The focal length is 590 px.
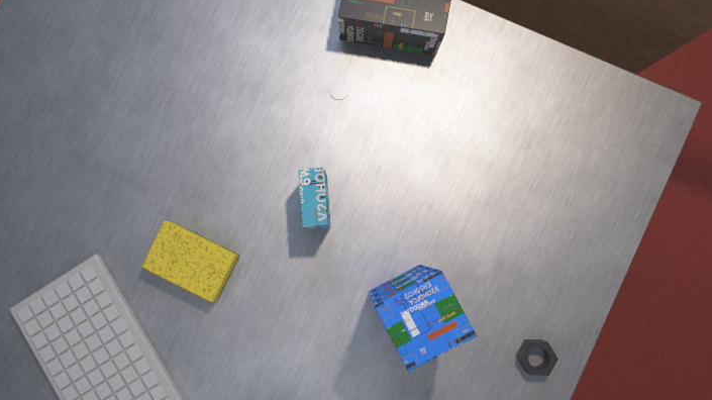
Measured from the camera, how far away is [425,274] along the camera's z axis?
59.3 centimetres

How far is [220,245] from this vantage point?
73.5 cm

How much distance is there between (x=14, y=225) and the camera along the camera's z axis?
0.744 metres

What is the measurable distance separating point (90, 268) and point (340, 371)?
337 mm

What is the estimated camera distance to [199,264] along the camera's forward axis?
2.324 ft

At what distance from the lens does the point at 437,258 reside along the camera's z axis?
0.743m

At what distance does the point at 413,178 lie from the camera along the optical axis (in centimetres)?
75.0

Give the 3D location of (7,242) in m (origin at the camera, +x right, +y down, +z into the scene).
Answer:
(-0.450, 0.056, 0.742)

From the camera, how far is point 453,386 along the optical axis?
0.731 meters

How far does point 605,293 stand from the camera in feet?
2.428

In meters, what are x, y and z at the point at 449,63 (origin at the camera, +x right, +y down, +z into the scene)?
(0.118, -0.173, 0.762)

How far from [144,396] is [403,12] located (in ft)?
1.811

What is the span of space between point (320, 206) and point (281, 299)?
5.82 inches

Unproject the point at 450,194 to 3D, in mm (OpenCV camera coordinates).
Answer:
(118, -7, 749)

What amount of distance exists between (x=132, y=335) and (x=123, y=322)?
0.78 inches

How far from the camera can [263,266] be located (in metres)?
0.741
